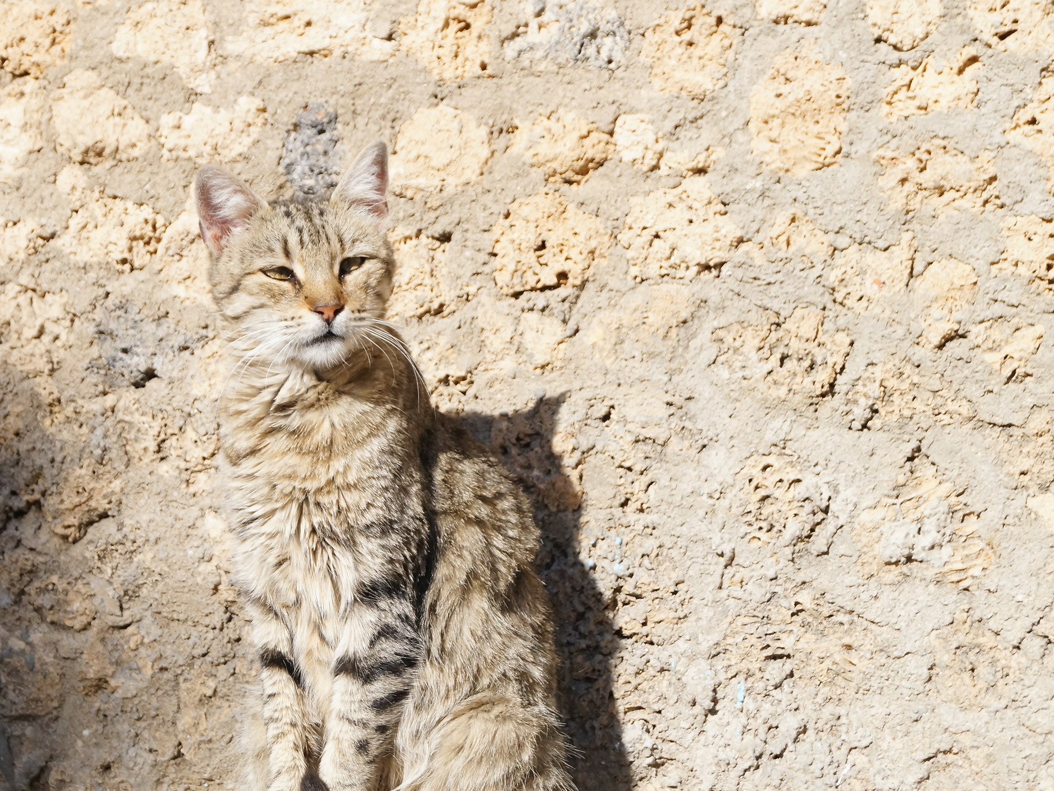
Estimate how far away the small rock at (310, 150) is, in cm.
207.0
